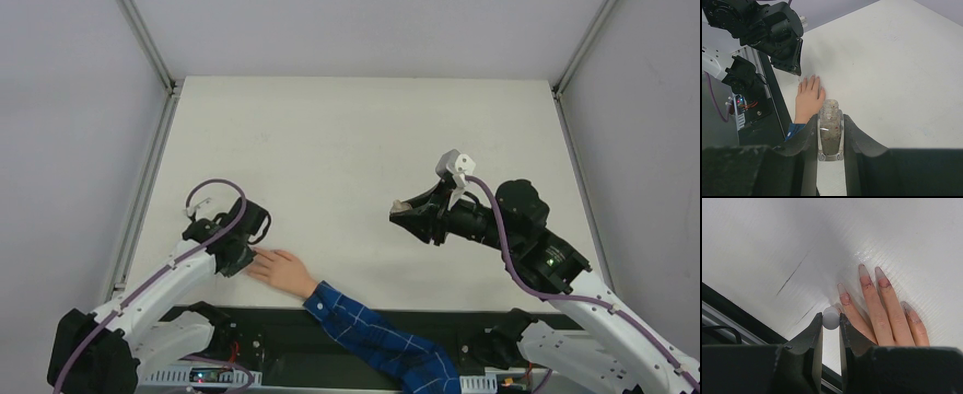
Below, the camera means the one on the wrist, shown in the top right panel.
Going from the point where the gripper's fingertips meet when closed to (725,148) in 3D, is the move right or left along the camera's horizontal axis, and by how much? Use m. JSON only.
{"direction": "left", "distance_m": 0.022}

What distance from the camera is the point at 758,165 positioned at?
0.117ft

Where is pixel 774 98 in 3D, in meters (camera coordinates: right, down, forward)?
(-0.202, -0.006, 0.548)

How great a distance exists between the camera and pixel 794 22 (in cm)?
32.1

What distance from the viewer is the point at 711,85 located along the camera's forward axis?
623 mm

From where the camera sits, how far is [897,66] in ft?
1.769

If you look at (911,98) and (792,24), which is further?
(911,98)

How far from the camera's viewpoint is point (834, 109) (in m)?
0.125

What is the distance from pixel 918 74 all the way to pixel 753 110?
54.5 centimetres

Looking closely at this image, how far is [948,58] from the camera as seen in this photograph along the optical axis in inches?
20.61

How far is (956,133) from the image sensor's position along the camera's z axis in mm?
396

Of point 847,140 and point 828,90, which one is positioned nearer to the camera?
point 847,140

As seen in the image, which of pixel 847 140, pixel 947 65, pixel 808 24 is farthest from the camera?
pixel 808 24

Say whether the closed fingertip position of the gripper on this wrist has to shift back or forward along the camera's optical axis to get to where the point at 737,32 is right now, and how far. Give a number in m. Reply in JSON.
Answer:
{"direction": "forward", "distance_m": 0.164}

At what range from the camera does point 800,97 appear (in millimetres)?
482

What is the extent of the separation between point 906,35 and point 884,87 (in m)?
0.266

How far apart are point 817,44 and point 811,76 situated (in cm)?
19.5

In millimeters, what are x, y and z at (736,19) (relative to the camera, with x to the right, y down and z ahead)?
(-176, -148, 287)

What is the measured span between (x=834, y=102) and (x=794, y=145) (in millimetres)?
55

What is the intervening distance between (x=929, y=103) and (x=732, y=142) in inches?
23.20

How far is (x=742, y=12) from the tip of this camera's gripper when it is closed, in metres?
0.278

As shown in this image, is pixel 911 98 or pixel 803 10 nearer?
pixel 911 98

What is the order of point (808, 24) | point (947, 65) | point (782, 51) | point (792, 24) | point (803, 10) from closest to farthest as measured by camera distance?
point (792, 24), point (782, 51), point (947, 65), point (803, 10), point (808, 24)

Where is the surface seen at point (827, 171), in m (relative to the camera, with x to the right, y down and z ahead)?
(-0.015, 0.178, 0.394)

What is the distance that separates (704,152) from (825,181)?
39.5cm

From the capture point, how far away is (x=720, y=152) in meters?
0.034

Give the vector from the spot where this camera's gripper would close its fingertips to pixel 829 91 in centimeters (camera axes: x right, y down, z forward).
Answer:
(-1.0, -4.7, 37.6)
